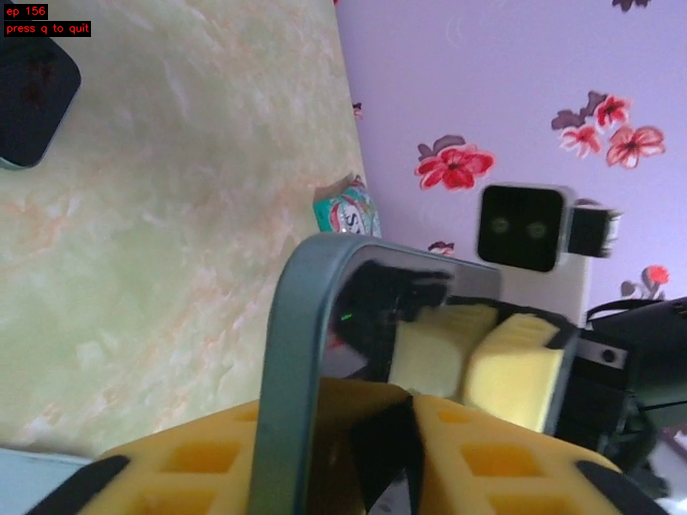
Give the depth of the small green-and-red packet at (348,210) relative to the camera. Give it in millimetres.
502
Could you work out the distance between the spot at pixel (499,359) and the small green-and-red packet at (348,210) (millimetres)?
376
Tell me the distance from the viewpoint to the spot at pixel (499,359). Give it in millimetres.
140
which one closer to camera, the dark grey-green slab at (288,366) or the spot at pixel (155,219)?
dark grey-green slab at (288,366)
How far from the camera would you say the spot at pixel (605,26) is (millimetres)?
541
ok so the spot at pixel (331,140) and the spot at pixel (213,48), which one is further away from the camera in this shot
spot at pixel (331,140)
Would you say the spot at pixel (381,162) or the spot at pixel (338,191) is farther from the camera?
spot at pixel (381,162)
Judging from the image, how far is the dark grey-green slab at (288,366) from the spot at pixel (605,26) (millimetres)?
675
